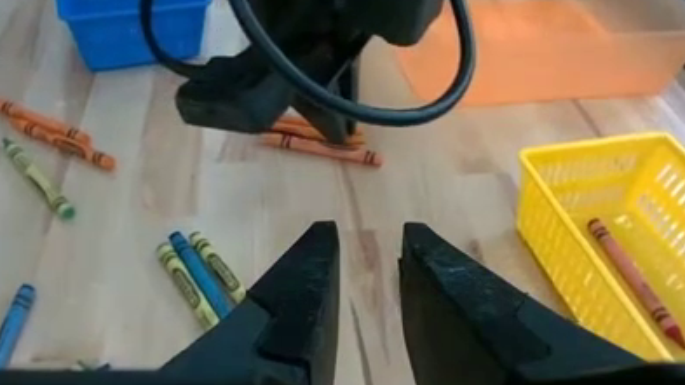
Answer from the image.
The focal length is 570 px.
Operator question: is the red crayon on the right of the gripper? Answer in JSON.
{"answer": true}
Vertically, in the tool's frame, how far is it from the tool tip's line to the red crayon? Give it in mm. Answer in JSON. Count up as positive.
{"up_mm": -126}
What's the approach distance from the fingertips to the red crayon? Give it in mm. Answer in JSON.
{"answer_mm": 203}
